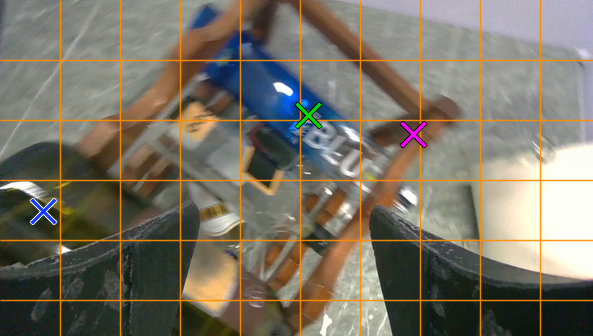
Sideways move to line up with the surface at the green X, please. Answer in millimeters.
Right by 18 millimetres

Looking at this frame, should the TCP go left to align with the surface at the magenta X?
No

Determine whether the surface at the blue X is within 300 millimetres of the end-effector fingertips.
Yes

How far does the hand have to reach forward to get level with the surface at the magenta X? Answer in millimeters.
129 millimetres

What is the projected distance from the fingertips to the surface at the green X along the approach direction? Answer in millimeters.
163 millimetres

